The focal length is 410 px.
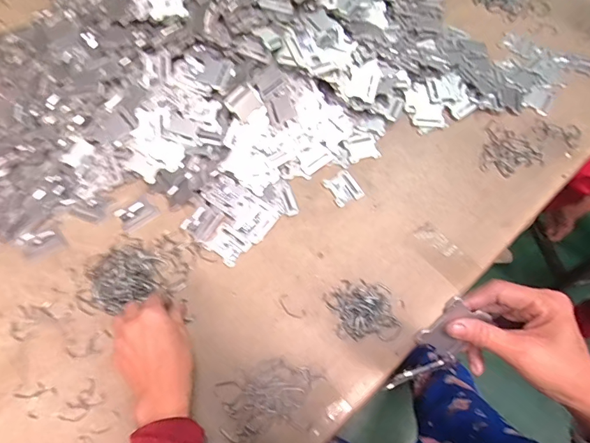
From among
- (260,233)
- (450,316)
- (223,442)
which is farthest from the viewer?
(260,233)

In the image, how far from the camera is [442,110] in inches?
25.43

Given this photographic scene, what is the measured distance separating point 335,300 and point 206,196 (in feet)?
0.74

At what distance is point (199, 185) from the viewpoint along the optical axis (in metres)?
0.58

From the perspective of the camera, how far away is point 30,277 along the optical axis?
0.54 m

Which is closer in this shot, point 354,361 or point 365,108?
point 354,361

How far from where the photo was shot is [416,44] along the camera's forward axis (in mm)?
690

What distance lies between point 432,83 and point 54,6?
2.328ft

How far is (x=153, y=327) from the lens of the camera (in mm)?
411

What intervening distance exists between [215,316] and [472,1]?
0.76 meters

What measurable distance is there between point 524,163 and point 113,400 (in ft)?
2.06

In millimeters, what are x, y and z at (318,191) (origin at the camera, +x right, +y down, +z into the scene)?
(34, -43, 590)

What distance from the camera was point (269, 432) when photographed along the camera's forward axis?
442 mm

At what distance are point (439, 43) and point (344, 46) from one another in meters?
0.20

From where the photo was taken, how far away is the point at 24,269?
545 millimetres

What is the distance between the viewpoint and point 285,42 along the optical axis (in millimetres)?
603

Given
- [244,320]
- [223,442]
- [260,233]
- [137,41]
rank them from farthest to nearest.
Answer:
[137,41] → [260,233] → [244,320] → [223,442]

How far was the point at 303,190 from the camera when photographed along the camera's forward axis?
0.59m

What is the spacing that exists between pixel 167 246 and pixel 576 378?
46.4 centimetres

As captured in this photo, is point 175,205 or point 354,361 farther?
point 175,205

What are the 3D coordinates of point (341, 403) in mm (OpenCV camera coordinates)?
(52, 200, 452)

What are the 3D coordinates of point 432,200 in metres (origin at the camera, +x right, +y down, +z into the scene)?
(0.196, -0.030, 0.579)
